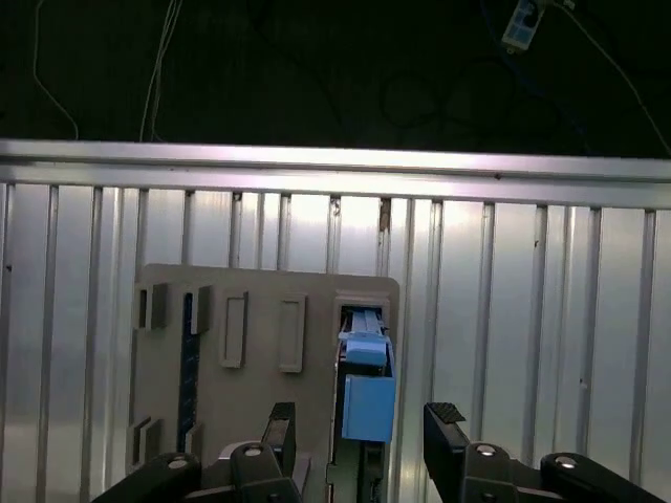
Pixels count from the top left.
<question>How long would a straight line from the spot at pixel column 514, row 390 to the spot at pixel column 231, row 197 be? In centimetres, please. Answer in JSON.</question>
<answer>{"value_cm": 26.9}</answer>
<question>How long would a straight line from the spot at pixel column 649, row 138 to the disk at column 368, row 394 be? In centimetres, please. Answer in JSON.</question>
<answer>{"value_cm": 127.0}</answer>
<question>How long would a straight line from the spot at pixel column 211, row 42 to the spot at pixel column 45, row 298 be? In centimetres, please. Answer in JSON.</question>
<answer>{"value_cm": 104.6}</answer>
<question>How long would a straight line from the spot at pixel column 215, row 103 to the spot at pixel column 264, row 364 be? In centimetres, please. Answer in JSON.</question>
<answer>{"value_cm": 101.6}</answer>
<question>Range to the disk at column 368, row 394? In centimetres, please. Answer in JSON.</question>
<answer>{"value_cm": 16.9}</answer>
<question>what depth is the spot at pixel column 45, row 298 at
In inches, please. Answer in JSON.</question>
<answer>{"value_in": 13.7}</answer>
